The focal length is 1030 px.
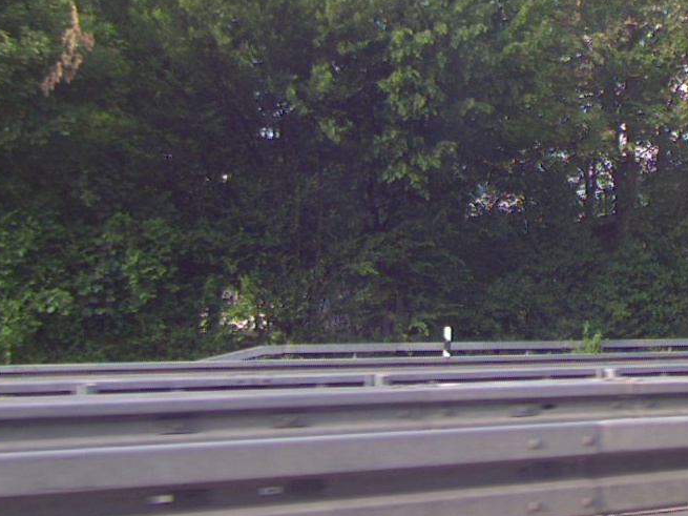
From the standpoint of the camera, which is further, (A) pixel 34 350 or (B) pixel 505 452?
(A) pixel 34 350

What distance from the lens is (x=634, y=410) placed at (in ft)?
12.4

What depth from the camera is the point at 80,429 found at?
117 inches

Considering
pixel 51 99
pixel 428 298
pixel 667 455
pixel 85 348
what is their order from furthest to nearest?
1. pixel 428 298
2. pixel 85 348
3. pixel 51 99
4. pixel 667 455

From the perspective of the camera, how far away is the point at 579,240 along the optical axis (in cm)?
2435

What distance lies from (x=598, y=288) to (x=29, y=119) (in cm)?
1337

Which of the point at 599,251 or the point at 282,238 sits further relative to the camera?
the point at 599,251

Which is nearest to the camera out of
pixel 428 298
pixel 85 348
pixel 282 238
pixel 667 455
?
pixel 667 455

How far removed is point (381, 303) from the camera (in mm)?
22008

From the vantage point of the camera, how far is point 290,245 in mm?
21169

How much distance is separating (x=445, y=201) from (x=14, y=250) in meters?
9.02

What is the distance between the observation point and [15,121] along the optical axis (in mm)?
17355

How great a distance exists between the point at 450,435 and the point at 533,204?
827 inches

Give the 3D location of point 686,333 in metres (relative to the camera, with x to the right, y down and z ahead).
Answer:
(7.89, 1.68, 23.34)

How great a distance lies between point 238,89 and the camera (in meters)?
20.3

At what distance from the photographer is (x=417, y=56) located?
62.7 feet

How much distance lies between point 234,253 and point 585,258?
29.8 feet

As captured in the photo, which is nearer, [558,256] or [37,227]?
[37,227]

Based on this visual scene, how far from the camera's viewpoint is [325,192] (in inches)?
829

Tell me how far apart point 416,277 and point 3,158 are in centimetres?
874

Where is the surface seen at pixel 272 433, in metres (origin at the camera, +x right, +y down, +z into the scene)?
(-0.22, 0.52, 3.17)

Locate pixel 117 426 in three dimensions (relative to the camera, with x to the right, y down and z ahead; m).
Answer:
(-0.65, 0.47, 3.03)

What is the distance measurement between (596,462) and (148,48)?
53.5ft
